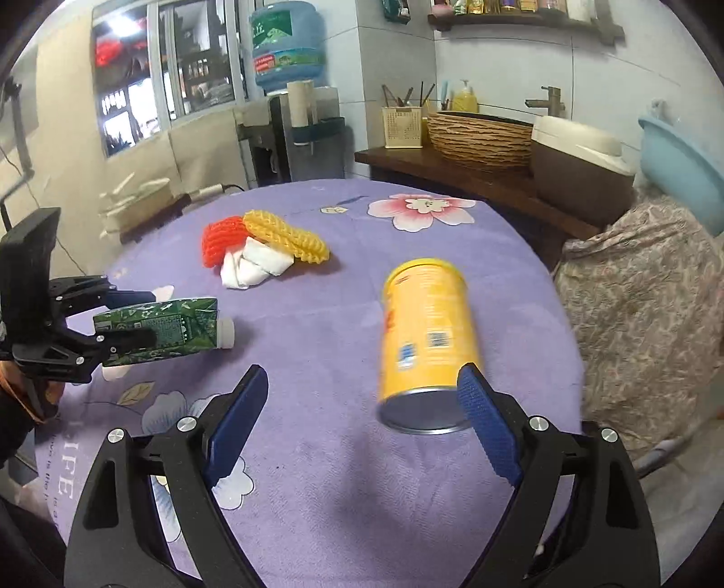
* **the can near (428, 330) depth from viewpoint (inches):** 6.5
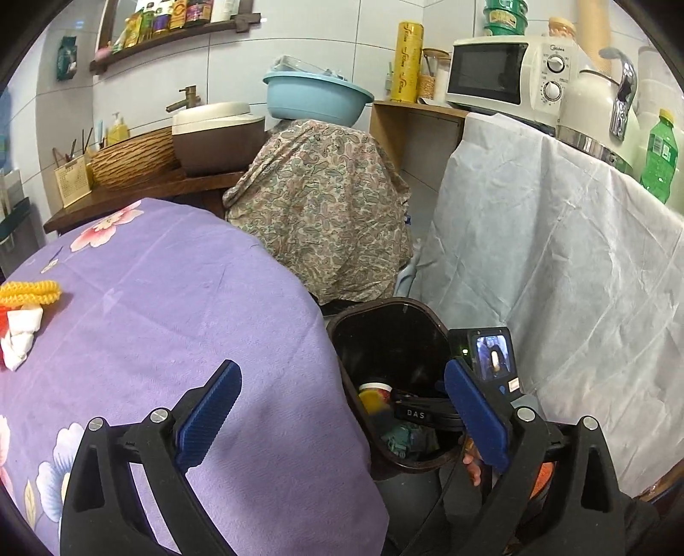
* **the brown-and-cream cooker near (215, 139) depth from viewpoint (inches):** 19.3
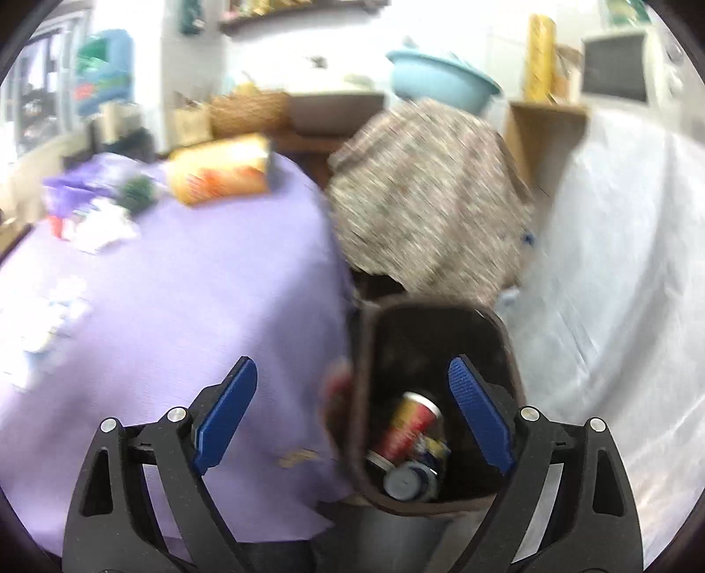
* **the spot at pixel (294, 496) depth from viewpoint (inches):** 6.7
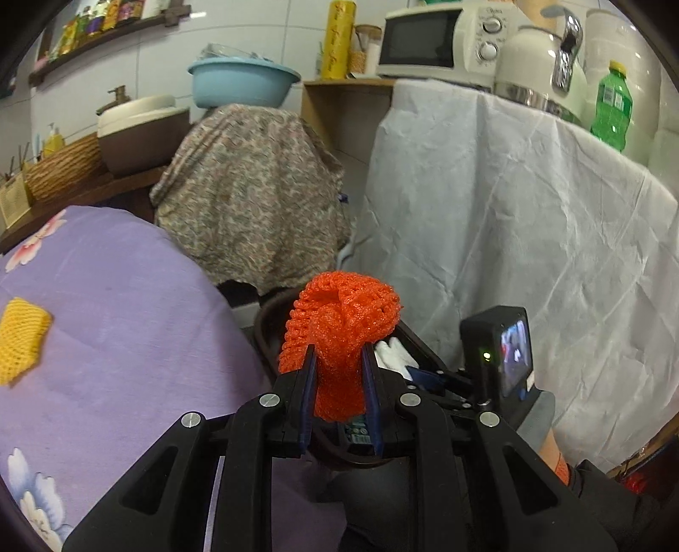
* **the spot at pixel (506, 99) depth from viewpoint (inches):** 10.2
